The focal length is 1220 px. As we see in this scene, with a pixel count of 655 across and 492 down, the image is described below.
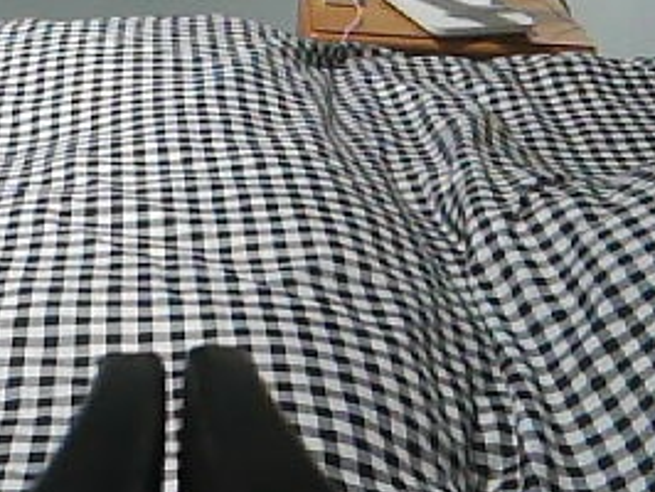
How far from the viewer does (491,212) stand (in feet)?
3.36

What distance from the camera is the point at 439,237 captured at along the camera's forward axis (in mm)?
1087

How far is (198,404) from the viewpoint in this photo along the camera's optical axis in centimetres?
11.4

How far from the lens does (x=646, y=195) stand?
0.98m

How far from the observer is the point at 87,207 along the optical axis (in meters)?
0.97

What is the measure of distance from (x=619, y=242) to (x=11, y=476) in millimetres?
489

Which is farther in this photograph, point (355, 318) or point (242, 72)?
point (242, 72)

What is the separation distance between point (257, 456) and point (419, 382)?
0.72 metres

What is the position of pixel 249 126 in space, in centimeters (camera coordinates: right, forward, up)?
(-7.0, 111.4, 10.9)

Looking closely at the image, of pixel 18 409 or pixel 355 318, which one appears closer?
pixel 18 409

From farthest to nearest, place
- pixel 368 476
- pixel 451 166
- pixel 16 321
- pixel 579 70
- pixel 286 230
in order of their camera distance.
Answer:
pixel 579 70 > pixel 451 166 > pixel 286 230 > pixel 16 321 > pixel 368 476

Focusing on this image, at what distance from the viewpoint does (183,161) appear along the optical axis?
104.9 cm

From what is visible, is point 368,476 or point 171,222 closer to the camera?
point 368,476

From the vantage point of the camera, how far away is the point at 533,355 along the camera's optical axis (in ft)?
2.99

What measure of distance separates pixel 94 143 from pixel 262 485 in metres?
1.02

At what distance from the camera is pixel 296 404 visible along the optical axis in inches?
28.89

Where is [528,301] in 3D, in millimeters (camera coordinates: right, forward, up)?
(148, 946, -40)

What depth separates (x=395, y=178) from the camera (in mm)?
1184

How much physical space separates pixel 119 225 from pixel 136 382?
0.84 meters

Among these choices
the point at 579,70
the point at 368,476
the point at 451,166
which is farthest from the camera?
the point at 579,70

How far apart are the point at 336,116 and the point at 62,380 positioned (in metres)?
0.59

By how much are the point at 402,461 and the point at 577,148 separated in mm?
617

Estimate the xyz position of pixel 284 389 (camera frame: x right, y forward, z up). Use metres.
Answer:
(-0.026, 0.745, -0.086)
